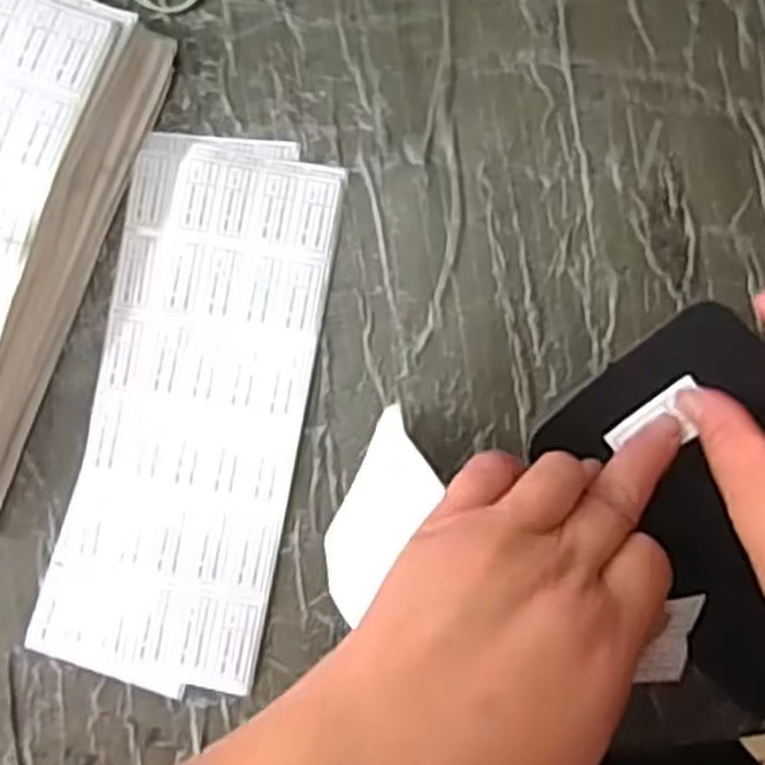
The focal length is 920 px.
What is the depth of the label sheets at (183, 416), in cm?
46.4
